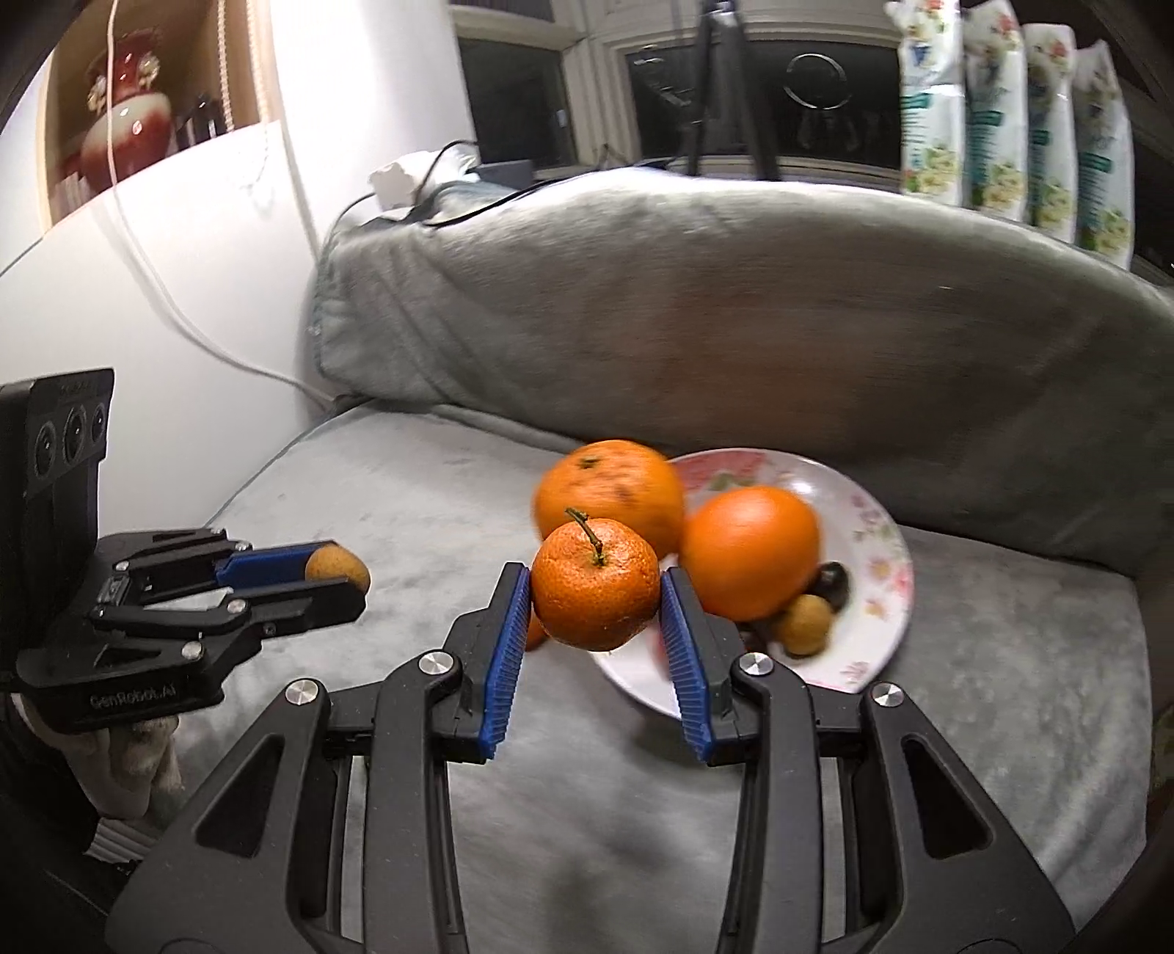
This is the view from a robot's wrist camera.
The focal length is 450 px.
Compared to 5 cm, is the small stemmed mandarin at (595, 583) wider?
No
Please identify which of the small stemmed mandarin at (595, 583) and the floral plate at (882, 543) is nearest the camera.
The small stemmed mandarin
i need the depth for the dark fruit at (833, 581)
19.6 cm
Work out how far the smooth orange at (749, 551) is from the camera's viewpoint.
18.4 cm
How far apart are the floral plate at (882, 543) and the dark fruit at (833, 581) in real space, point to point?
4.3 cm
